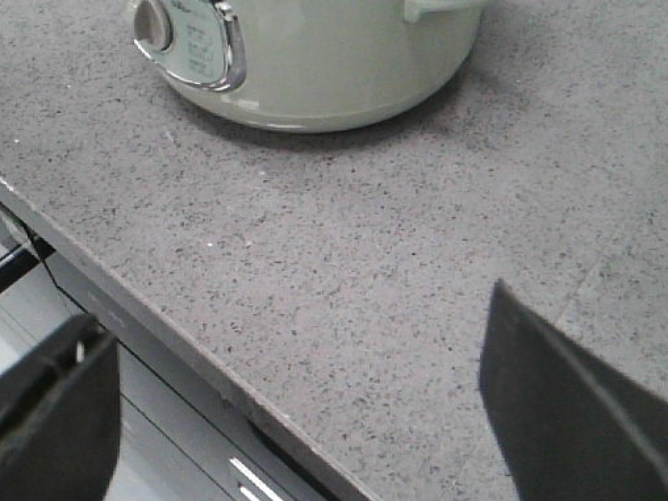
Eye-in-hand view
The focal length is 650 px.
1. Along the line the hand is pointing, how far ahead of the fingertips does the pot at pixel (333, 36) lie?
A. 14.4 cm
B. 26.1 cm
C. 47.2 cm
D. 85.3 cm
B
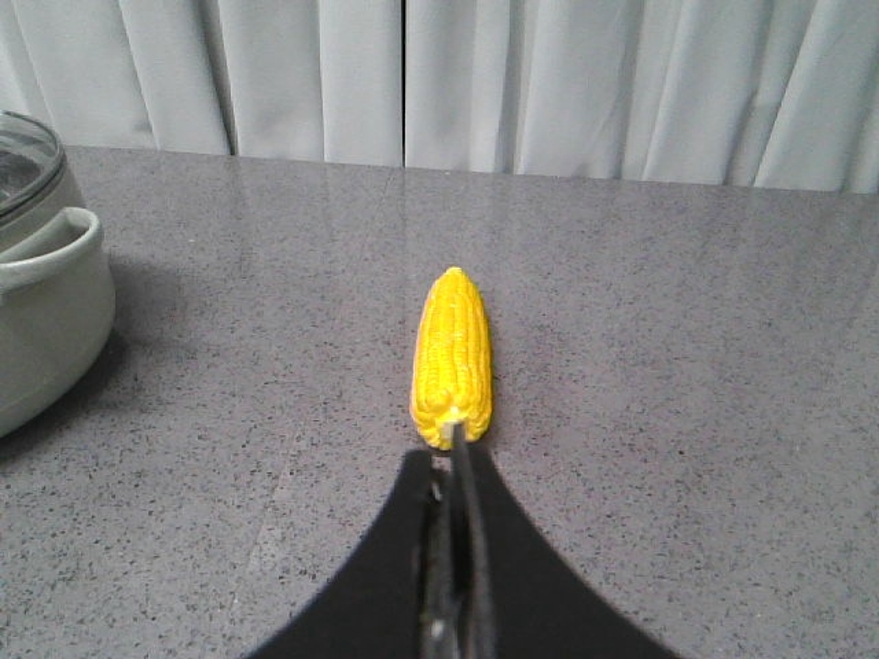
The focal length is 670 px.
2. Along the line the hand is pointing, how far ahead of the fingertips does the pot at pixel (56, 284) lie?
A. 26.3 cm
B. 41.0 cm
A
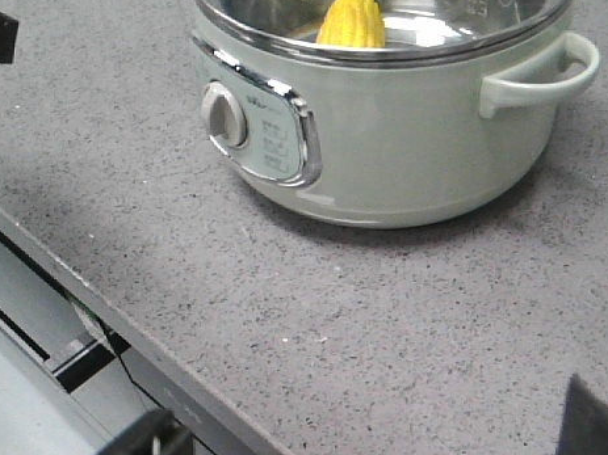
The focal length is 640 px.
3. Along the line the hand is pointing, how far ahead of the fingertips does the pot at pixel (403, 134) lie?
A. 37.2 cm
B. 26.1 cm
B
